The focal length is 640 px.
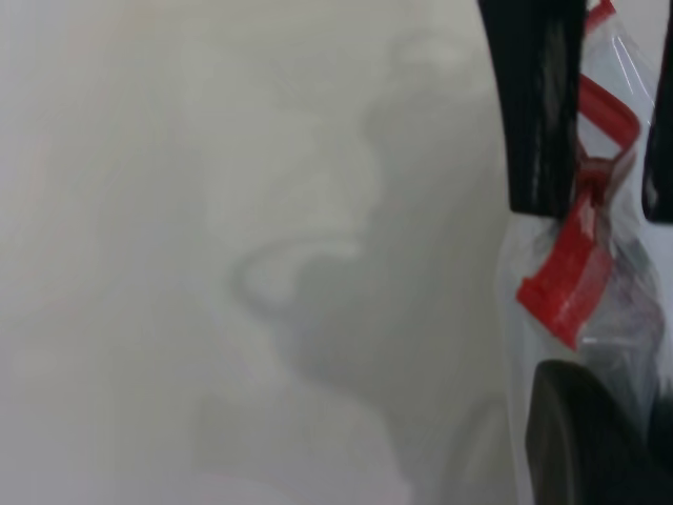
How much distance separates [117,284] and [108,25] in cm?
20.2

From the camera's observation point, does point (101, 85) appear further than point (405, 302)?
Yes

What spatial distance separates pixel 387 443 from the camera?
25.7 cm

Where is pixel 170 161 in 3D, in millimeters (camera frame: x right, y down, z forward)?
(-93, -53, 349)

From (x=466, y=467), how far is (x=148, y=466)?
126mm

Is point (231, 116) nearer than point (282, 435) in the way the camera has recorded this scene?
No

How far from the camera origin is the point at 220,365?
0.283 meters

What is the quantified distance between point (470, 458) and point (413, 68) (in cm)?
22.8

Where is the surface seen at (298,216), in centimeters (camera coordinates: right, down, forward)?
(-2.3, -2.2, 32.4)

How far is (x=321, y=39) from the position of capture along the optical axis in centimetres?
40.0

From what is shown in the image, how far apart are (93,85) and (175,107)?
2.21 inches

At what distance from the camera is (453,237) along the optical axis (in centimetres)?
31.3

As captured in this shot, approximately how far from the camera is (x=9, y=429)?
0.892 feet

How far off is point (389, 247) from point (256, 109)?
0.121m

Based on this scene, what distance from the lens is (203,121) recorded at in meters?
0.364

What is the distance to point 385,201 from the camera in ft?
1.068

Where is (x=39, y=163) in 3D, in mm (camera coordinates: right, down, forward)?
(-165, -53, 353)

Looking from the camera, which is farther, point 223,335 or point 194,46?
point 194,46

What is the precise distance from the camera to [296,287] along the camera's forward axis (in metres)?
0.303

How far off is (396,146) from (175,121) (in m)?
0.126

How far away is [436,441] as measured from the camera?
0.258 m
